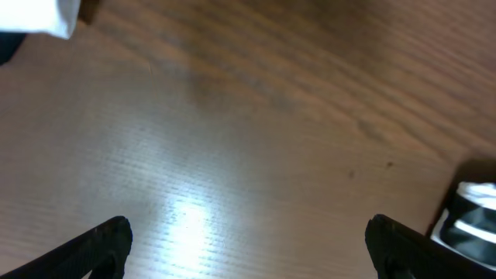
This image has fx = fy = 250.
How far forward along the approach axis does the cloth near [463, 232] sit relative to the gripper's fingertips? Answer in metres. 0.103 m
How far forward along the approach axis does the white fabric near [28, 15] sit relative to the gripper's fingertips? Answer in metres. 0.078 m
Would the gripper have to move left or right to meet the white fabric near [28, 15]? Left
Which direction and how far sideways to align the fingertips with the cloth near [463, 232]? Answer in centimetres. Right: 20.2 cm
